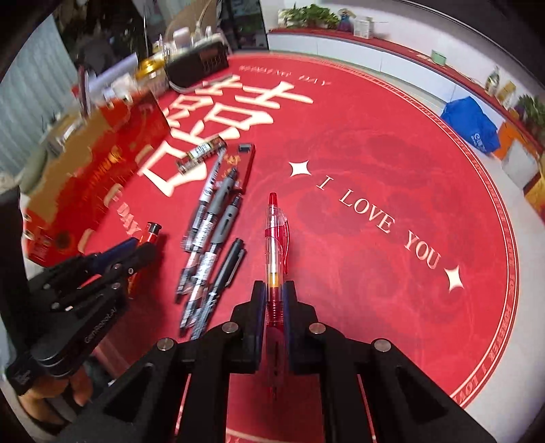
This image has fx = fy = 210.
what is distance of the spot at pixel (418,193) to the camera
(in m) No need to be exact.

0.19

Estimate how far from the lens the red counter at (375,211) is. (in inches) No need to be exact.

7

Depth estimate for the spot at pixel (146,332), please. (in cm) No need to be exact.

17

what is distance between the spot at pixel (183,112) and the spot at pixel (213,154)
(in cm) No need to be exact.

18

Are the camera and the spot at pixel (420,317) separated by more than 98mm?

yes

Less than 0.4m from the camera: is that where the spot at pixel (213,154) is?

yes

